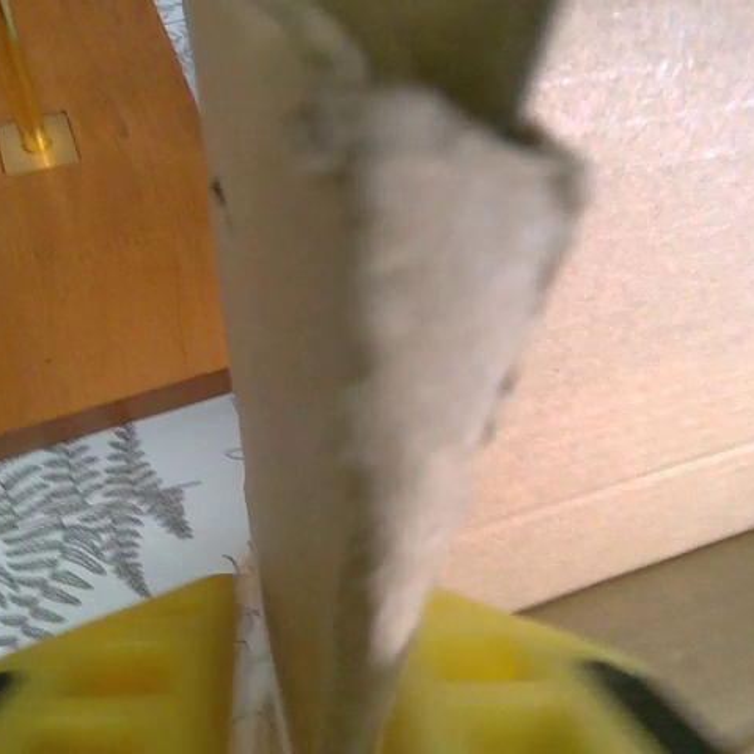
Depth-wise, along the approach, the wooden slab seen at (43, 305) lies in front of the fingers by 10 cm.
In this camera frame, the fingers aim at the wooden slab seen at (43, 305) once they move up.
The left/right displacement of the wooden slab seen at (43, 305) relative to the tool tip is 8 cm to the left.
